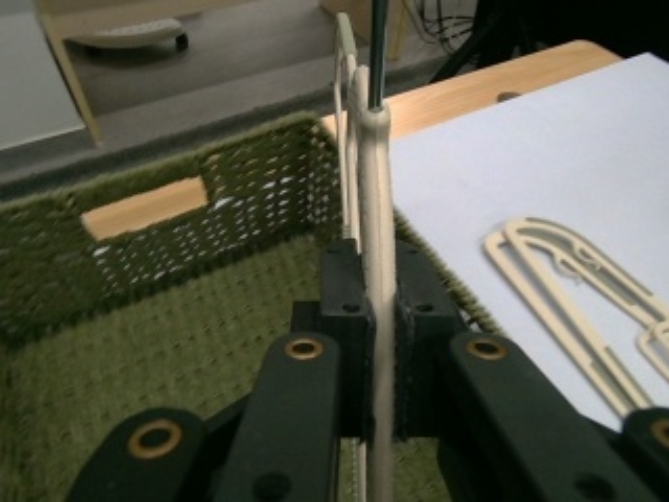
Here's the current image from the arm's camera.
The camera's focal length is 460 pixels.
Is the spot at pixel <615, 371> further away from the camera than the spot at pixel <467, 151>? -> no
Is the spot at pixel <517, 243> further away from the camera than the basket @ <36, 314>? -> yes
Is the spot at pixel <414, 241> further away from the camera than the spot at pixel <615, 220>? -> no
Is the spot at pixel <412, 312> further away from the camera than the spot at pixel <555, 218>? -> no
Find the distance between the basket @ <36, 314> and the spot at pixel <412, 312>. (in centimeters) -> 33.7 centimetres
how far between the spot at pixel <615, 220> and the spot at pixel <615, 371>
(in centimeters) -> 17.4 centimetres
